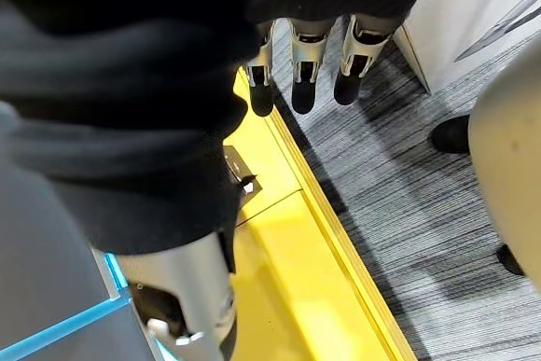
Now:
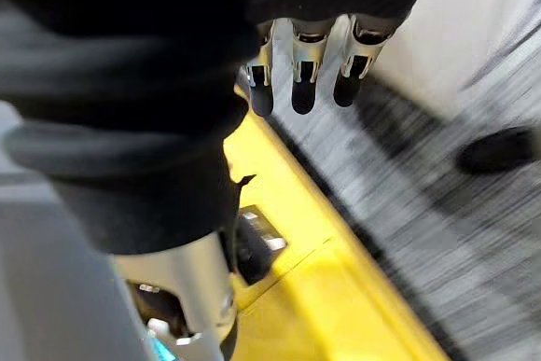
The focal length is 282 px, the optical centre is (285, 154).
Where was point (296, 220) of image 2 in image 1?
[268, 168]
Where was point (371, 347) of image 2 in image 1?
[322, 290]
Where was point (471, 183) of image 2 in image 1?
[438, 157]
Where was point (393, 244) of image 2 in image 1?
[356, 204]
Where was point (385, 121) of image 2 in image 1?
[371, 83]
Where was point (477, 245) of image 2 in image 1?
[431, 213]
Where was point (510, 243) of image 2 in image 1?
[462, 215]
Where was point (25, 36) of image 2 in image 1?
on the gripper
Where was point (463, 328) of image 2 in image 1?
[403, 284]
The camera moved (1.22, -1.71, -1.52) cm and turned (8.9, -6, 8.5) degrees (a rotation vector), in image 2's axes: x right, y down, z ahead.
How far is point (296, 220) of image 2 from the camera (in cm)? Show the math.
Match in image 1: (268, 168)
Lens distortion: small
With the camera's turn undone = (268, 168) rotated by (-8.9, 6, -8.5) degrees = (303, 213)
Parallax in x = 303 - 296 = 7 px, too small to triangulate
Depth by eye ≈ 50.9 cm
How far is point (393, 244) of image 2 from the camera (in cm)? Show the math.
Match in image 1: (356, 204)
Lens distortion: small
With the camera's turn undone = (356, 204) rotated by (-8.9, 6, -8.5) degrees = (402, 239)
Parallax in x = 402 - 393 = 9 px, too small to triangulate
Depth by eye ≈ 61.9 cm
